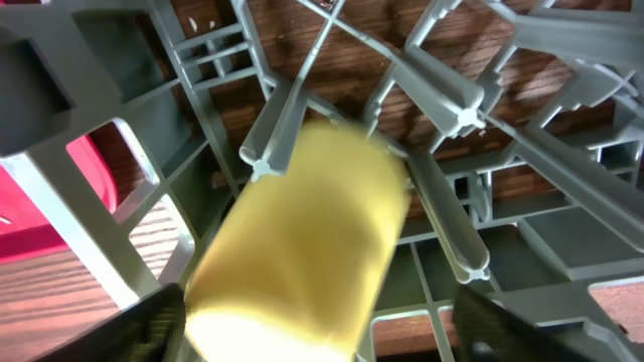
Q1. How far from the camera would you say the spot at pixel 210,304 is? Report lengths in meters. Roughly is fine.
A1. 0.09

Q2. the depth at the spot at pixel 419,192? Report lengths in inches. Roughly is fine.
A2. 6

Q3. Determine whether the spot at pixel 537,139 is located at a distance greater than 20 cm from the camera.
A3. no

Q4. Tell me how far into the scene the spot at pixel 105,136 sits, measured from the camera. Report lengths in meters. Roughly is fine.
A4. 0.18

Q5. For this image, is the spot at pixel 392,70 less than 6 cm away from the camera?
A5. no

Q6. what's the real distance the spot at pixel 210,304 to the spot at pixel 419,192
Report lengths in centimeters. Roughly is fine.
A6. 10

